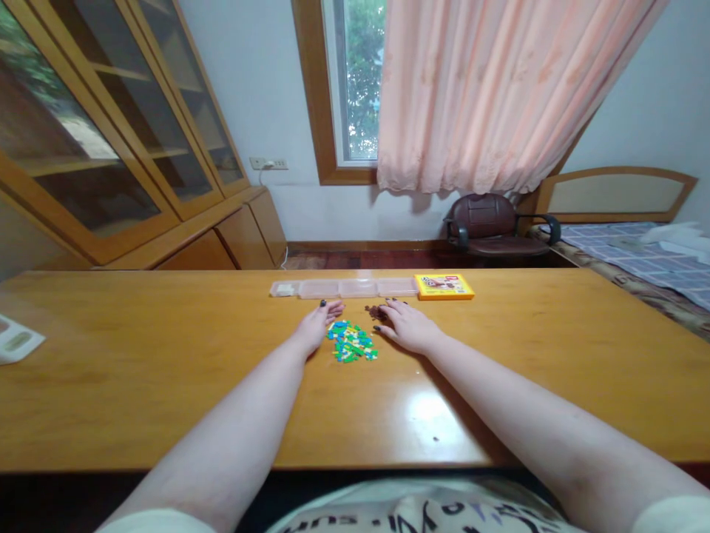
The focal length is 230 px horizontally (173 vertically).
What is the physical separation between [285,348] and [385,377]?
0.591 ft

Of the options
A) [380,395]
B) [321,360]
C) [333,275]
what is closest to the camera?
[380,395]

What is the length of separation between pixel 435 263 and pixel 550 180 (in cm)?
107.0

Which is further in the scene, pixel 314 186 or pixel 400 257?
pixel 400 257

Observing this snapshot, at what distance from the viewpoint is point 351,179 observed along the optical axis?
5.305 feet

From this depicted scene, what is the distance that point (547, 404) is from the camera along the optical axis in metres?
0.25

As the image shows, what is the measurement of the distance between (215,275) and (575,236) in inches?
78.08

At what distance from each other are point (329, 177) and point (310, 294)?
137.4cm

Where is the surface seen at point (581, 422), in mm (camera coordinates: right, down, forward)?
(231, 211, 224)

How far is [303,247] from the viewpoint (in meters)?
2.04

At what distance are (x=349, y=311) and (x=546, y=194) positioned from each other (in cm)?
183.0

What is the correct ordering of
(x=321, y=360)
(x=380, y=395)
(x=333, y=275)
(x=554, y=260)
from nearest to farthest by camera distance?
(x=380, y=395)
(x=321, y=360)
(x=333, y=275)
(x=554, y=260)

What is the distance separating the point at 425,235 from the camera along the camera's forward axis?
6.341ft

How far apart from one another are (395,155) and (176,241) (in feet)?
4.33

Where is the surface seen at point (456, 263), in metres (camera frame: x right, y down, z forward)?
(0.811, -0.036, 1.802)

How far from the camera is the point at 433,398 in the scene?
36.2 centimetres

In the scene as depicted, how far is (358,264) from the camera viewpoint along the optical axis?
6.250 feet

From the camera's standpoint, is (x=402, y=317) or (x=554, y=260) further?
(x=554, y=260)

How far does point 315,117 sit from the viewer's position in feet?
4.44

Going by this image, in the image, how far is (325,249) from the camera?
2.01 metres

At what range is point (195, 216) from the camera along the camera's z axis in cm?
108.8

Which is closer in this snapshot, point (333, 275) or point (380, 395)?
point (380, 395)

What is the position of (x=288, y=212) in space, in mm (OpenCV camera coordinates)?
(-507, -558, 1812)
